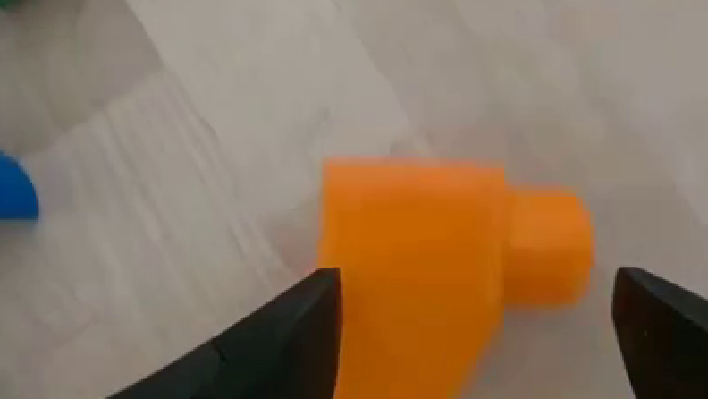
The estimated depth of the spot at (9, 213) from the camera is 15 cm.
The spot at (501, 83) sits 14 cm from the camera.
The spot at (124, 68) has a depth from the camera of 16 cm.
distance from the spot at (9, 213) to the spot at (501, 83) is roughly 12 cm
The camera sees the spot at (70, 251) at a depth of 15 cm.
